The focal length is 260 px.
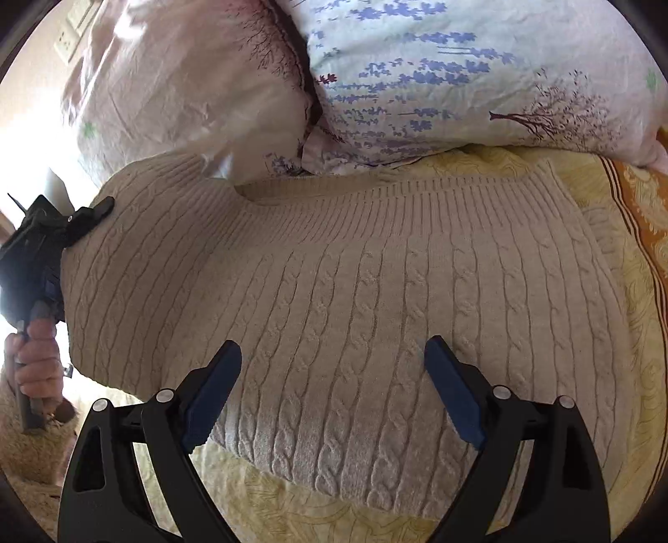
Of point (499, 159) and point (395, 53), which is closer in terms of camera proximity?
point (395, 53)

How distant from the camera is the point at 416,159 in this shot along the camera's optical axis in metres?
0.205

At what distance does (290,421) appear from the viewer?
0.109m

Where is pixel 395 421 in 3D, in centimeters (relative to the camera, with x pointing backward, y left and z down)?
(-9.6, -2.6, 6.4)

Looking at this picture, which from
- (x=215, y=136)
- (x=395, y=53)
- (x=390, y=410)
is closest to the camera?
(x=390, y=410)

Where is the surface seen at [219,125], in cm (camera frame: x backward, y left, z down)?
(-18.7, 10.2, -12.9)

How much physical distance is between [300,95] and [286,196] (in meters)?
0.100

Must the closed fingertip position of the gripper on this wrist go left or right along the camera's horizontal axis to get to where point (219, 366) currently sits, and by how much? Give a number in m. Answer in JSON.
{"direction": "left", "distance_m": 0.046}

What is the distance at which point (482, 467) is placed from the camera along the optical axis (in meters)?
0.041

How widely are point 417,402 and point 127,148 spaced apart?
1.040 ft

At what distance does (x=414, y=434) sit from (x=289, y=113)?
0.247 m

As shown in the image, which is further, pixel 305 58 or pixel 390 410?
pixel 305 58

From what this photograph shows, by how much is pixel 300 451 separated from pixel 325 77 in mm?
251

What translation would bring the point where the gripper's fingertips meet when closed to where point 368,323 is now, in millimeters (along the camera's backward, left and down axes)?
(-1, -16, -10)

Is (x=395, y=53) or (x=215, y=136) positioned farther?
(x=215, y=136)

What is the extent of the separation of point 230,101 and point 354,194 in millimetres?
138

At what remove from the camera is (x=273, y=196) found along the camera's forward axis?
24.3cm

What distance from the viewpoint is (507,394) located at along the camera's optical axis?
0.065m

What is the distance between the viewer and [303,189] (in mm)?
236

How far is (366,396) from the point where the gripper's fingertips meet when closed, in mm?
33

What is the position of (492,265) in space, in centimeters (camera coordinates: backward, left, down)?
(-12.3, -8.6, -0.3)

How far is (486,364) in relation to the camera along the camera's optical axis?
0.312 feet

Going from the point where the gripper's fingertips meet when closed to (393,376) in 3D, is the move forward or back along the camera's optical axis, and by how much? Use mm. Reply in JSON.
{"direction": "back", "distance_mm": 20}

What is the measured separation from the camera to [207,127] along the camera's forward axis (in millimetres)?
185

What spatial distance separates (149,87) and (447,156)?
10.75 inches

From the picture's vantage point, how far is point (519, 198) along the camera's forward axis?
0.469 feet

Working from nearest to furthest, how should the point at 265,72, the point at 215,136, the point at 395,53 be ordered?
the point at 395,53
the point at 265,72
the point at 215,136
